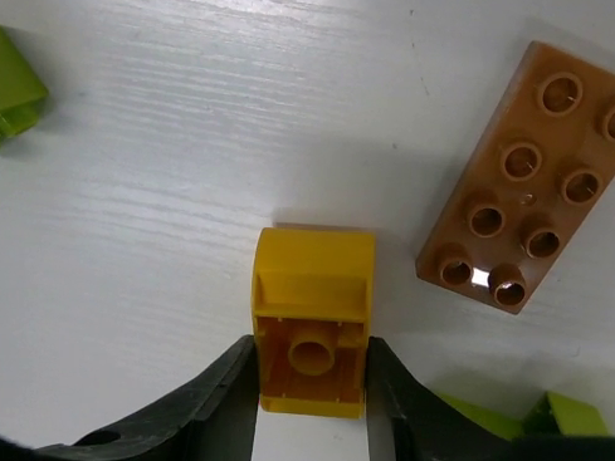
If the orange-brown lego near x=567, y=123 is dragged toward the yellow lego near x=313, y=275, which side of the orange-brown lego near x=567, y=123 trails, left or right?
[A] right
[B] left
[A] right

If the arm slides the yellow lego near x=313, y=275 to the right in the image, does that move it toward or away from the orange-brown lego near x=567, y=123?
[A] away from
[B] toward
[B] toward

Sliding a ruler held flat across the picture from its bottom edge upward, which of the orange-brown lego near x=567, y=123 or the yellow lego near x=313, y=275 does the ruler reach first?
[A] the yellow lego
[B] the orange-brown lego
[A] the yellow lego

